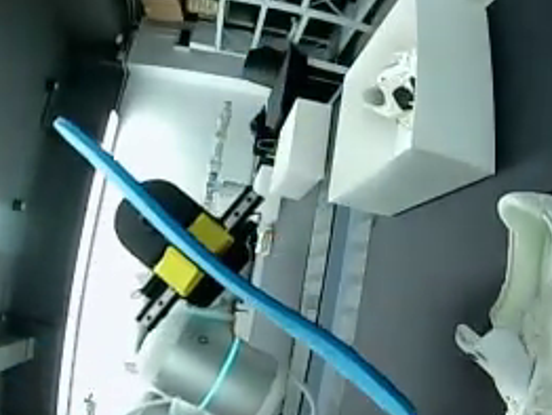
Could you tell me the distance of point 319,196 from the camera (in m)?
1.64

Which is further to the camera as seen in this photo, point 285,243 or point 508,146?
point 285,243

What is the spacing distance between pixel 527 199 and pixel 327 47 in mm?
4866

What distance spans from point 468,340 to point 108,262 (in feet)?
15.68

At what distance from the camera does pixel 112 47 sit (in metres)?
4.98

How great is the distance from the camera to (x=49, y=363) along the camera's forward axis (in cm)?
431.5

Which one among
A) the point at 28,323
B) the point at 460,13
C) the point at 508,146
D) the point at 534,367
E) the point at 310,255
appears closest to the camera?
the point at 534,367

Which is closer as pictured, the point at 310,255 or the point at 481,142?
the point at 481,142

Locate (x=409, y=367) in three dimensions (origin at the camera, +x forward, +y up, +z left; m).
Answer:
(0.695, -0.266, -0.232)

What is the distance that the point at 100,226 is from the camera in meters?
4.71

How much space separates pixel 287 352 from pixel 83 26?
4.54 m

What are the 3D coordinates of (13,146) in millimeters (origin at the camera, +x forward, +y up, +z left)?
(3988, 723, 2678)

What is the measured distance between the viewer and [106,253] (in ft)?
15.28

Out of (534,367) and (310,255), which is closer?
(534,367)

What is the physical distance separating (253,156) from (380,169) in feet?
13.57

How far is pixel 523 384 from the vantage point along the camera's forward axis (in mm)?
301

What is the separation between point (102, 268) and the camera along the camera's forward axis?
4624 mm

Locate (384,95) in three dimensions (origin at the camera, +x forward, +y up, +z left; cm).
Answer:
(88.3, 23.5, -22.5)

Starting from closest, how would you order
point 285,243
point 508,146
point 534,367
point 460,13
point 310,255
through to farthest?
point 534,367, point 508,146, point 460,13, point 310,255, point 285,243

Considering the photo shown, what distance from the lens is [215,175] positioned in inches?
165.52

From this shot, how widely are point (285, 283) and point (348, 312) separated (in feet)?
2.91

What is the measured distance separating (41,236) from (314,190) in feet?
13.03

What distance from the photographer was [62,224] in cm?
459.8
